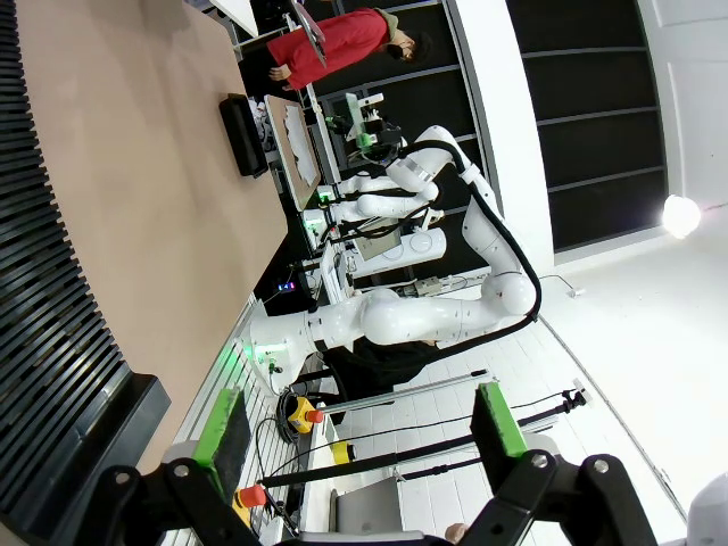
| closer one (point x=149, y=270, the ribbed rack @ x=44, y=284) | ribbed rack @ x=44, y=284 |
| distance between the ribbed rack @ x=44, y=284 and point x=245, y=374 (m) | 0.73 |
| estimated depth of point x=619, y=118 (m) | 4.46 |
| nearer item, point x=245, y=374 vs point x=534, y=371 | point x=245, y=374 |
